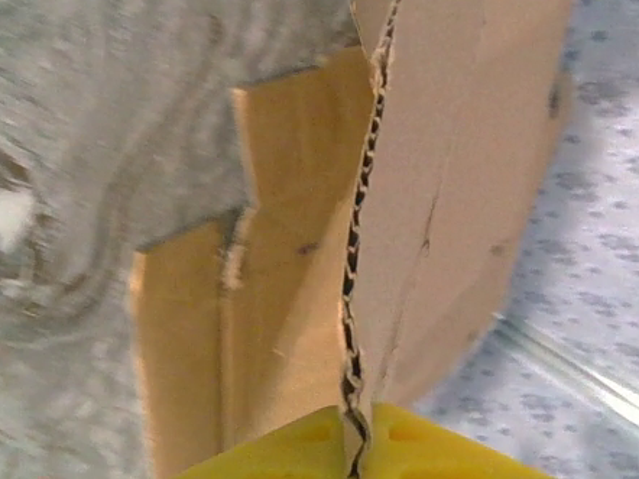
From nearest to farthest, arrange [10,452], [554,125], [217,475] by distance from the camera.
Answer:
[217,475] < [10,452] < [554,125]

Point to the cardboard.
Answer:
[375, 223]

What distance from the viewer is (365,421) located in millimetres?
79

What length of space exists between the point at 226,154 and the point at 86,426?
0.132m

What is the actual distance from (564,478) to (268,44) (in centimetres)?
71.8

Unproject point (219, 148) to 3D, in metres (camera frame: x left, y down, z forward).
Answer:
(0.040, -0.036, 0.227)

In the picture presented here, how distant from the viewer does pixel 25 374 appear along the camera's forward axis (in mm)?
211

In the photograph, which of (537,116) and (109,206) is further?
(537,116)

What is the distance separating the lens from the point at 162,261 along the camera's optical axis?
23.2cm

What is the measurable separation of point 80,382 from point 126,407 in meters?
0.036

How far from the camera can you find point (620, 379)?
75.7 centimetres

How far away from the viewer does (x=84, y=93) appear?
6.87 inches

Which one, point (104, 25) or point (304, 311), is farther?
point (304, 311)

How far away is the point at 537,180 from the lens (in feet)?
1.927

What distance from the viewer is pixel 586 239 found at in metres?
0.636

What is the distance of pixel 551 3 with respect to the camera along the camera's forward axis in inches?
14.35

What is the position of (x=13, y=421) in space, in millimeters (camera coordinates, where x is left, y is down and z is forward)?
(114, 68, 218)

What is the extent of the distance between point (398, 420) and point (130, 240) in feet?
0.524
